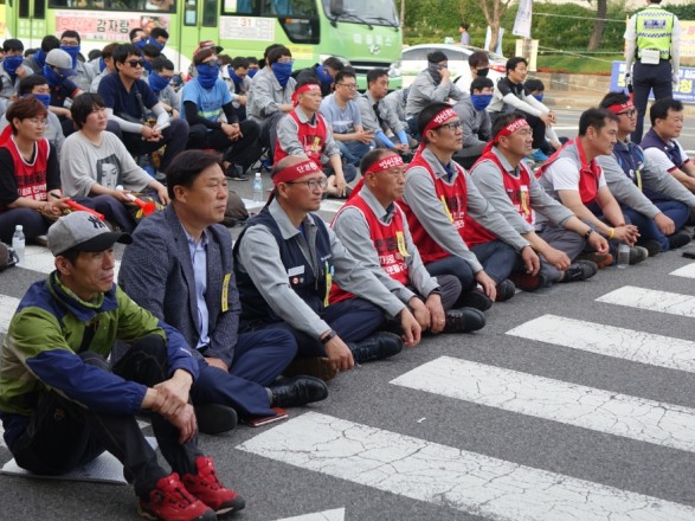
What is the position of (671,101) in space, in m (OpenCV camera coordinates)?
(3.21, -1.57, 11.45)

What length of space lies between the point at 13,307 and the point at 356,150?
721 cm

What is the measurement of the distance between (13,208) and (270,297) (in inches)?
161

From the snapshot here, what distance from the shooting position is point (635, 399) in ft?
20.8

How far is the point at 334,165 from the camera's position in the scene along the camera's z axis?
13.1 meters

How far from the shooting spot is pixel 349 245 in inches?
281

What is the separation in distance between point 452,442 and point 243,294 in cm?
157

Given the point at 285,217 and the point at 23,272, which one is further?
the point at 23,272

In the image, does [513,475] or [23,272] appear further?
[23,272]

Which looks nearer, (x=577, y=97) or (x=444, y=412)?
(x=444, y=412)

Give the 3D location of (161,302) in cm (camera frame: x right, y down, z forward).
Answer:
(-88, 20, 552)

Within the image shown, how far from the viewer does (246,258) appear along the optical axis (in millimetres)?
6333

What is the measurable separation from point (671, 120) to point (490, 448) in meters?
6.86

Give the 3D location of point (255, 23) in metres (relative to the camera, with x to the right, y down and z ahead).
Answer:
(-1.79, -4.59, 22.43)

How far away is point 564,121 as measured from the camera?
26464 millimetres

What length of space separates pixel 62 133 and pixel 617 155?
5751mm

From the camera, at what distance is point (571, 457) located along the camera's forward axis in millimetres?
5392

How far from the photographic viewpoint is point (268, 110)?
1492cm

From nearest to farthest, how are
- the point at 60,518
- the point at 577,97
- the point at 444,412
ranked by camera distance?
the point at 60,518
the point at 444,412
the point at 577,97

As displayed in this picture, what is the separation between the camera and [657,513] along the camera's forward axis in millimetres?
4755

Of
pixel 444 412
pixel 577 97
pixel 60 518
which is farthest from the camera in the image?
pixel 577 97

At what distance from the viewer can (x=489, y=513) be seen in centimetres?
469

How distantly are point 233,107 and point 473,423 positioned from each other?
9617mm
